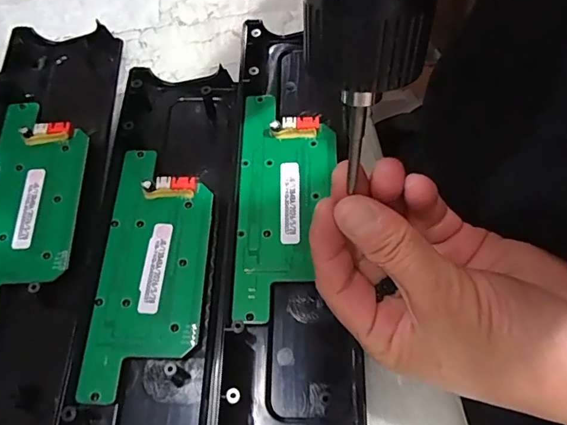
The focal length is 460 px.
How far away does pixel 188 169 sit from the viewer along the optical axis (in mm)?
271

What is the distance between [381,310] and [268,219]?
0.087 m

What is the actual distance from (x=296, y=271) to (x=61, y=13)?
261mm

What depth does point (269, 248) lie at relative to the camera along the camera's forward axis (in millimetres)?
241

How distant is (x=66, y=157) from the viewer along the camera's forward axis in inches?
10.60

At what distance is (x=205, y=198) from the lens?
255 mm

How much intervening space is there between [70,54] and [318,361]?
258 millimetres

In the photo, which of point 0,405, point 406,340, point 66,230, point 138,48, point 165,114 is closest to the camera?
point 406,340

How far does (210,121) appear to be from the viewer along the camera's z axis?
0.945 feet

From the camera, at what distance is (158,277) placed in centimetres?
23.5

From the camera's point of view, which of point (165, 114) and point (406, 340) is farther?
point (165, 114)

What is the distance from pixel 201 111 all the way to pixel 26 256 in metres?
0.132

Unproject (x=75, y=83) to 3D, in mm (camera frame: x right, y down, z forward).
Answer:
(-137, -85, 303)

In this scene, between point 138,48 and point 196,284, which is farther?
point 138,48

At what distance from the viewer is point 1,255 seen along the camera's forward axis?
0.792ft

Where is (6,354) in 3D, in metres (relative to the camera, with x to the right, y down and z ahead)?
(-0.137, 0.070, 0.222)

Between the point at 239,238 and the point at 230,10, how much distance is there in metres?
0.183

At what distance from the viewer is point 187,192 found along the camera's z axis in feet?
0.835

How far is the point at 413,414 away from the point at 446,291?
3.43 inches

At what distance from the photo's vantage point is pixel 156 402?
216mm

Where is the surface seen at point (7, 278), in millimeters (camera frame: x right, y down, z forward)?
(-144, 35, 237)

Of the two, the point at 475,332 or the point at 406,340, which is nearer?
the point at 475,332

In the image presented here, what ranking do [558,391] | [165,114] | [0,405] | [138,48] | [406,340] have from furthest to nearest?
[138,48]
[165,114]
[0,405]
[406,340]
[558,391]
